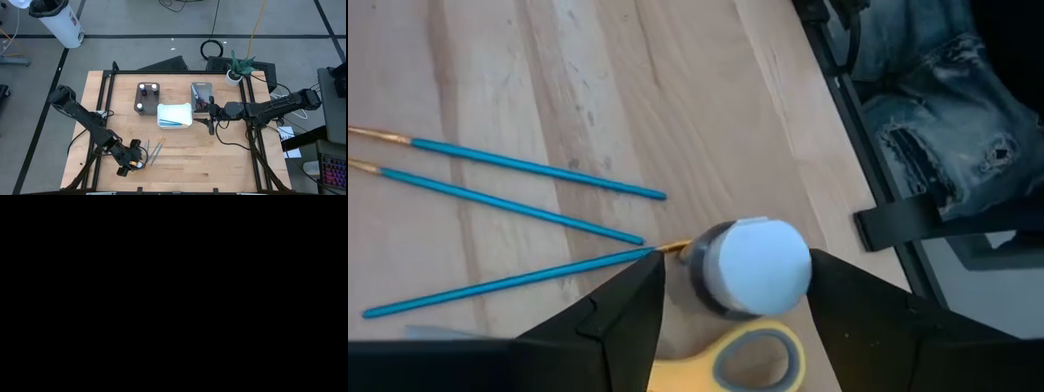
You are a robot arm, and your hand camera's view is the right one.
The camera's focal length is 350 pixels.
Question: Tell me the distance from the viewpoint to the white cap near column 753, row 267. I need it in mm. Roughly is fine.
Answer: 95

